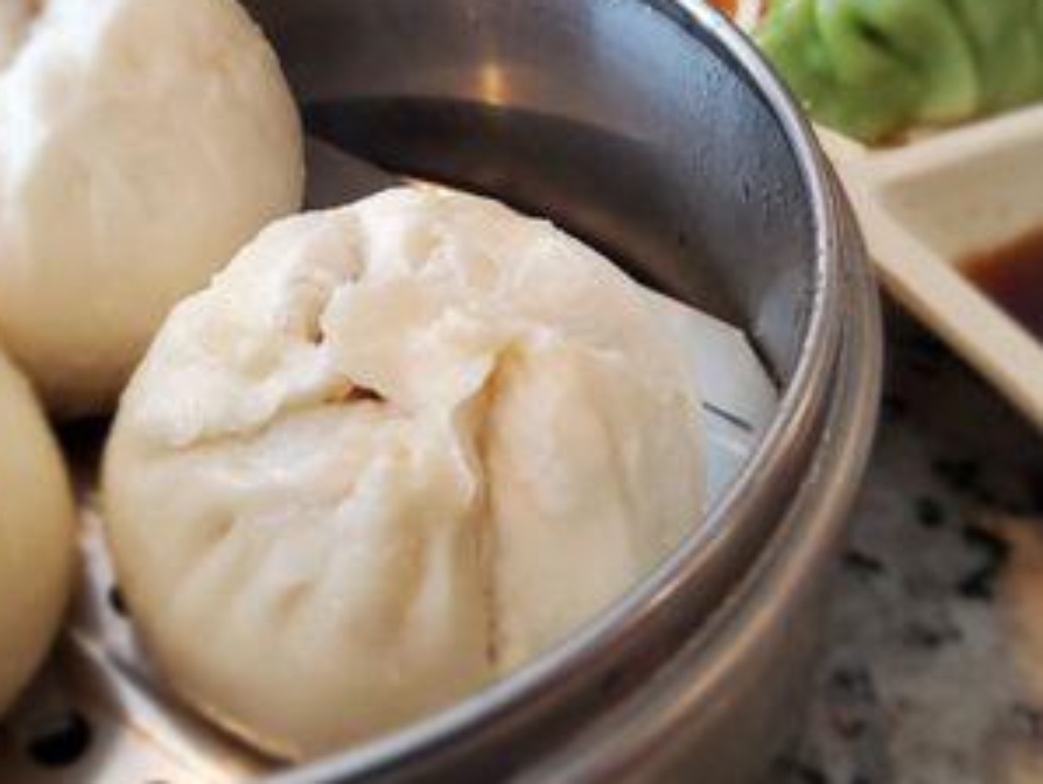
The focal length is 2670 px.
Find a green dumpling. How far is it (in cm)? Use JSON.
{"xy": [943, 8], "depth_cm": 43.7}
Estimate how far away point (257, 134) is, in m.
0.378
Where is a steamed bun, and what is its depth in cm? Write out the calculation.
Pixel: (390, 463)
Edges: (138, 617), (649, 309)
Apparent size = √((649 − 138)² + (617 − 309)²) = 597 px
Actual size ≈ 7.3 cm
Distance from the camera = focal length × actual size / apparent size = 2670 × 7.3 / 597 = 32.6 cm
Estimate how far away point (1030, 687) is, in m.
0.357
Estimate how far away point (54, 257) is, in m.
0.363
